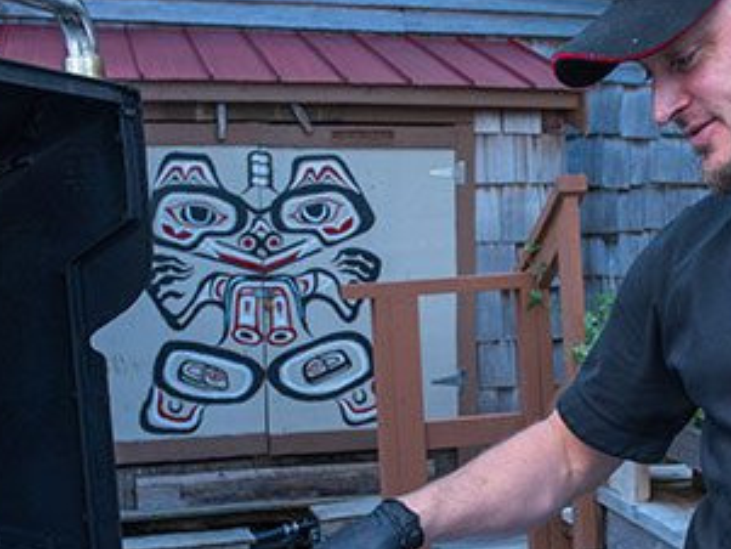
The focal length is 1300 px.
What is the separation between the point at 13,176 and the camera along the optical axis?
242 centimetres

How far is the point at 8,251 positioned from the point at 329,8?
7.10m

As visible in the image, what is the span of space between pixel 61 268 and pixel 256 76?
5701 mm

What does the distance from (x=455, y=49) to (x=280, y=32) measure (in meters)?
1.20

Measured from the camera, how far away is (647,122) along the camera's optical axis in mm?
9206

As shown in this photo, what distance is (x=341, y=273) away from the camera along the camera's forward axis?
28.2 ft

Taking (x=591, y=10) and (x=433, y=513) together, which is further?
(x=591, y=10)

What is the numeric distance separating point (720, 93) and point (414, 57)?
23.1 feet

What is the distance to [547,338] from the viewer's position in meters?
6.29

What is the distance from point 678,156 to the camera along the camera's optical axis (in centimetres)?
935

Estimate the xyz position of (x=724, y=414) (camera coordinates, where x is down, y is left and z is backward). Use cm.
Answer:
(21, -55, -195)

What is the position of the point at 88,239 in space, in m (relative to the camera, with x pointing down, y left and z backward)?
(-0.06, 0.50, -2.41)

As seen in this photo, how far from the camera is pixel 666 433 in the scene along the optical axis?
2348 mm

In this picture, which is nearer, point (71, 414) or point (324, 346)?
point (71, 414)

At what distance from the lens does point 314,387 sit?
862 cm

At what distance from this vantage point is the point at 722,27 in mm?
1868

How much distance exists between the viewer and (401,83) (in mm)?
8200

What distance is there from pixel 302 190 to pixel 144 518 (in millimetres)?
2292

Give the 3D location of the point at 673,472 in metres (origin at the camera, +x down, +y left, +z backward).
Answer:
(0.95, -1.48, -6.08)

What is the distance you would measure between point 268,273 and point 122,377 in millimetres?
1137
